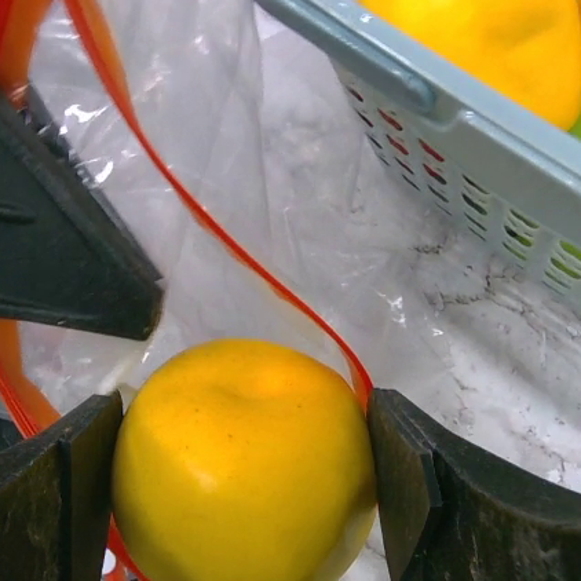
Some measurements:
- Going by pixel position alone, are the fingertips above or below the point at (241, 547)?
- The fingertips appear above the point at (241, 547) in the 2D image.
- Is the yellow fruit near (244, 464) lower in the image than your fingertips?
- Yes.
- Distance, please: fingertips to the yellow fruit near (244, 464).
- It measures 3.7 cm.
